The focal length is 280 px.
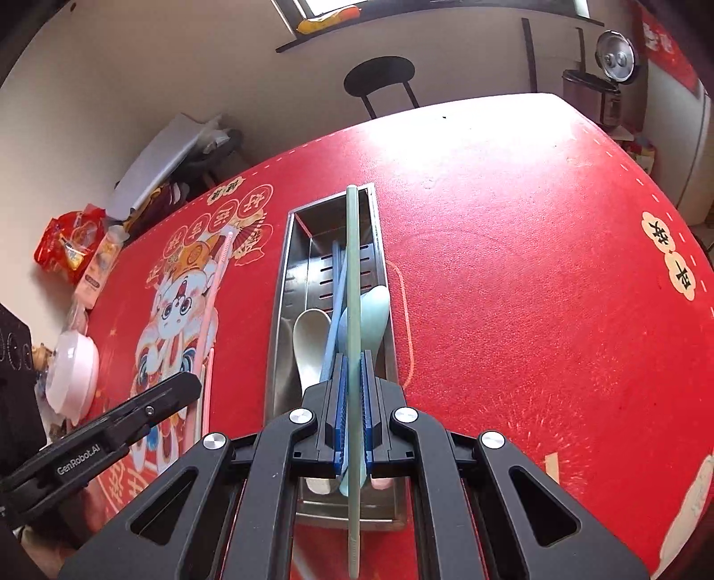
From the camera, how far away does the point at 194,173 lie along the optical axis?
2.877 ft

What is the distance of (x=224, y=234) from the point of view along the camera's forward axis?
0.40 meters

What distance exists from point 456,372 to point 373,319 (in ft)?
0.25

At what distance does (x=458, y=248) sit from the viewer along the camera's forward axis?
0.24 m

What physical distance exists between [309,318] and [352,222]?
0.342 ft

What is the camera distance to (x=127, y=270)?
0.55m

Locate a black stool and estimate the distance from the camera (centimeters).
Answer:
[379, 80], 68.9 centimeters

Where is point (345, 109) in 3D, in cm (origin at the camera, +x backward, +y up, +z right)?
(-98.9, 80.6, -2.6)

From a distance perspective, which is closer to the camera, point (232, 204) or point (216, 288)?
point (216, 288)

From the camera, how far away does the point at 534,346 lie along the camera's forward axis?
17.0cm

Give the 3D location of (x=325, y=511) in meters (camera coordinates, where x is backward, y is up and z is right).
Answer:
(-0.156, -0.156, -0.019)

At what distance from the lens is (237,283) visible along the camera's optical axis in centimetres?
32.5

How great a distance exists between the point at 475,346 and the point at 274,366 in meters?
0.15

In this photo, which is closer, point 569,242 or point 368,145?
point 569,242

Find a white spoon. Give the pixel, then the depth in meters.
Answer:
(310, 339), 0.223 meters

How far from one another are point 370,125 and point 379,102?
75.4cm

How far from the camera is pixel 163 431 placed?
0.25m

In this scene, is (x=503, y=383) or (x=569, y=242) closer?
(x=503, y=383)

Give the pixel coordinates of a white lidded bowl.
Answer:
(72, 370)

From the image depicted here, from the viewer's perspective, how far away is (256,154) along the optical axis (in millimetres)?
1140

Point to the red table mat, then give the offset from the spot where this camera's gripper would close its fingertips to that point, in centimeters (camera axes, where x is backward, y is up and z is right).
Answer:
(513, 268), offset (-7.7, 6.1, 13.8)

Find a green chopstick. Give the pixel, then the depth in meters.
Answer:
(353, 259), 0.143 meters
